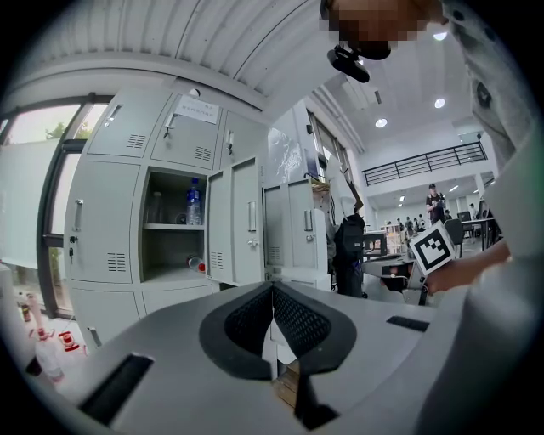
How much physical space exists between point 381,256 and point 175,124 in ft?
8.260

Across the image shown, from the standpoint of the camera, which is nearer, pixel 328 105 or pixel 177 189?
pixel 177 189

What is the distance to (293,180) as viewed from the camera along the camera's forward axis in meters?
0.612

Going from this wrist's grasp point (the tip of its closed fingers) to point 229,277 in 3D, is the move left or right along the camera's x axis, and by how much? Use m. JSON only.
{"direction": "left", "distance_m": 0.147}

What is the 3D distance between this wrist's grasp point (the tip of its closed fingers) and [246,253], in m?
0.287

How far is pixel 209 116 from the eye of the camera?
52.6 centimetres

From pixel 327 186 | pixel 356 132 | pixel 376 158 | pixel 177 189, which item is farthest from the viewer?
pixel 376 158

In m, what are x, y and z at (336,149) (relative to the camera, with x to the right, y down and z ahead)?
(2.513, -2.709, 4.360)

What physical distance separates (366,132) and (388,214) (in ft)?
13.066

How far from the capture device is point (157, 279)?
35.7 cm

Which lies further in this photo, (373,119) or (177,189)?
(373,119)

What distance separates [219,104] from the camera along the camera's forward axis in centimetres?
107.3

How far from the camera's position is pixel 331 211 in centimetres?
124.7

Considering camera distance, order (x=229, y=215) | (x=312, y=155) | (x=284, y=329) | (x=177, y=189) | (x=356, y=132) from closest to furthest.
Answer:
(x=284, y=329)
(x=229, y=215)
(x=177, y=189)
(x=312, y=155)
(x=356, y=132)

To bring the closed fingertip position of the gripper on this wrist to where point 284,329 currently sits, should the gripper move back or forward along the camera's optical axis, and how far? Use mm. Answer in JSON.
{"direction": "back", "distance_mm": 27}

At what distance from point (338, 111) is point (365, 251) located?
191.46 inches

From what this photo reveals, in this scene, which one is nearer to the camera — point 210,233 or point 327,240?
point 210,233

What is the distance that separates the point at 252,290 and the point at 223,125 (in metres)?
0.779

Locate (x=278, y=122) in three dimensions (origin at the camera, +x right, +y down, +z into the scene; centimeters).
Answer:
(9.7, -143.5, 164.6)

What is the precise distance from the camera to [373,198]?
514.6 cm

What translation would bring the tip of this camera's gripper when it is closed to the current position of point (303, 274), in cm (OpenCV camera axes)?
(13.3, 20.0, 43.5)

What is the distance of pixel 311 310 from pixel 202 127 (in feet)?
2.480

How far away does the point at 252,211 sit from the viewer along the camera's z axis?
1.243ft

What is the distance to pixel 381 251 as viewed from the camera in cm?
152.2

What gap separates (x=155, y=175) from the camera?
1.357 ft

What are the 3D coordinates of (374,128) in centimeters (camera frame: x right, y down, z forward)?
(461.5, -407.8, 413.9)

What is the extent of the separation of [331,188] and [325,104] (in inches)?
170.56
